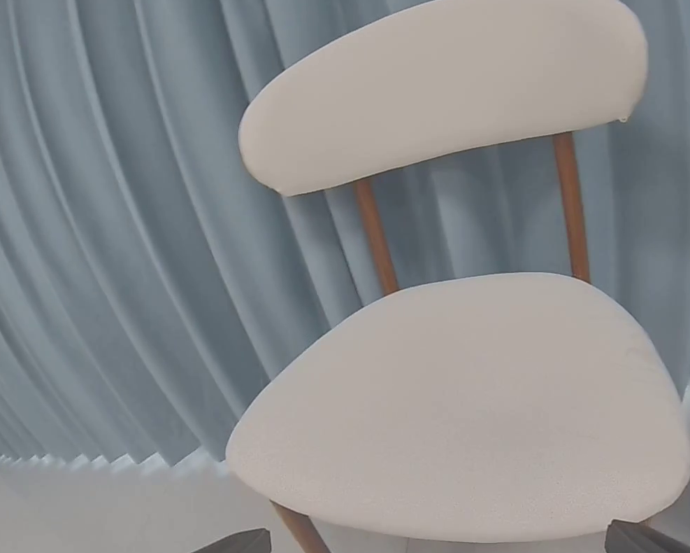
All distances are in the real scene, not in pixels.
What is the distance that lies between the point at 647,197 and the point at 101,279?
1.08 meters

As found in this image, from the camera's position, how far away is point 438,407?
0.27 metres

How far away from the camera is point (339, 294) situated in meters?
0.64

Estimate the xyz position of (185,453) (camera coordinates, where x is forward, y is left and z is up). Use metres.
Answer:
(1.033, 0.522, -0.520)

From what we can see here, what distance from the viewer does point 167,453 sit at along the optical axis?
1010mm

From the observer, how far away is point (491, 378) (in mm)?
275

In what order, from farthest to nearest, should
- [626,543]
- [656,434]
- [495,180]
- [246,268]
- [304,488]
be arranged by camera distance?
1. [246,268]
2. [495,180]
3. [304,488]
4. [656,434]
5. [626,543]

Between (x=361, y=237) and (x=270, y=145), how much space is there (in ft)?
0.71

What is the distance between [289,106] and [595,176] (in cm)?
47.5

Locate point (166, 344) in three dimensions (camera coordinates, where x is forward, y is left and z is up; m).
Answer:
(0.863, 0.441, -0.149)

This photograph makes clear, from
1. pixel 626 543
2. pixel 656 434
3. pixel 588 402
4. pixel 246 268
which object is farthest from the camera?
pixel 246 268

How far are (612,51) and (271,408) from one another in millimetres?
483

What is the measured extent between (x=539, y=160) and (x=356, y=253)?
0.34 metres

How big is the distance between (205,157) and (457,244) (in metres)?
0.45

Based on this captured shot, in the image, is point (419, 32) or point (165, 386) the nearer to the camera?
point (419, 32)

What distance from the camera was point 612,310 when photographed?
11.72 inches

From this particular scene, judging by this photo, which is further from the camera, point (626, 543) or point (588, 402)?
point (588, 402)

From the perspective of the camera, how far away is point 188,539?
752 millimetres

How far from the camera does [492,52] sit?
0.34 meters

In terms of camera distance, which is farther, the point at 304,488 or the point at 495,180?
the point at 495,180

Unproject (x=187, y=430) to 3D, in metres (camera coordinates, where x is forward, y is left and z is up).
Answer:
(1.020, 0.496, -0.437)

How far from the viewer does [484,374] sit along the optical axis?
0.28 metres

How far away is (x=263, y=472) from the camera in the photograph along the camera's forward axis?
27.8cm
